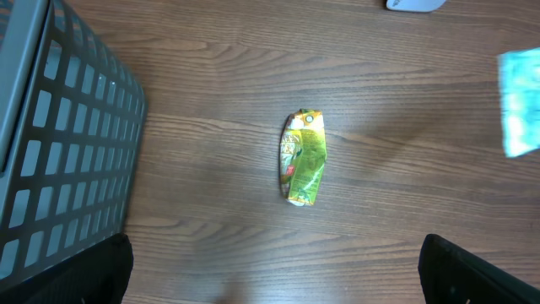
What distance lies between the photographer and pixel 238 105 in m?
0.44

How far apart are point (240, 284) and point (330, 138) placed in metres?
0.27

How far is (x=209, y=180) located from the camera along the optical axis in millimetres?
431

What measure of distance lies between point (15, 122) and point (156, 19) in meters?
0.34

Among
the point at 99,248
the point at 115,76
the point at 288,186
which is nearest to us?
the point at 99,248

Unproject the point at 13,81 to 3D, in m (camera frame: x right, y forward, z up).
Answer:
(-0.155, 0.164, 0.043)

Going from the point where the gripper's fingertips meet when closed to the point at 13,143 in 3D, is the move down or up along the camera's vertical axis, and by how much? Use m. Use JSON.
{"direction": "up", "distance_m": 0.040}

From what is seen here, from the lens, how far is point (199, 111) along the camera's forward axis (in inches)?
17.15

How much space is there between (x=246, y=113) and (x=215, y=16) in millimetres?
167

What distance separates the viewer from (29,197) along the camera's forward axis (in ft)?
0.65

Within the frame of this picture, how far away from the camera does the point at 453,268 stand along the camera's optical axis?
0.07m

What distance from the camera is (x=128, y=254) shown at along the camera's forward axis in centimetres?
9.4

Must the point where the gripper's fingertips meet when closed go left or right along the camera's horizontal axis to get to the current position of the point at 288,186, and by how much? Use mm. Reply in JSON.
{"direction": "right", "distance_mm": 25}

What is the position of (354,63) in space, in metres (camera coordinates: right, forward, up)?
(0.137, 0.445, 0.145)

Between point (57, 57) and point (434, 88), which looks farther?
point (434, 88)

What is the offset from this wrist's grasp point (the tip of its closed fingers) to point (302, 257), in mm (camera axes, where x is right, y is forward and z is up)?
(51, 334, -130)

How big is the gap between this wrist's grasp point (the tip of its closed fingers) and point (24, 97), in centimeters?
18.6

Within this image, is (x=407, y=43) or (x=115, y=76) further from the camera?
(x=407, y=43)

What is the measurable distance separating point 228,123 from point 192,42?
144 mm

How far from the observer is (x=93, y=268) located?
75mm

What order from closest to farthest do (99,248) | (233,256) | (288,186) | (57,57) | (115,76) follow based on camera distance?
1. (99,248)
2. (57,57)
3. (115,76)
4. (288,186)
5. (233,256)

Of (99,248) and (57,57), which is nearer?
(99,248)

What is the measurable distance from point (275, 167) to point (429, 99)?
0.907 ft

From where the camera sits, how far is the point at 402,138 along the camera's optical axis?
1.448 feet

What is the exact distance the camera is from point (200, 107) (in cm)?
43.6

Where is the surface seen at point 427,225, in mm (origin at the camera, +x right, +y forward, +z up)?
(251, 436, -116)

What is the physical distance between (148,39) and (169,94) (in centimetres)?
9.6
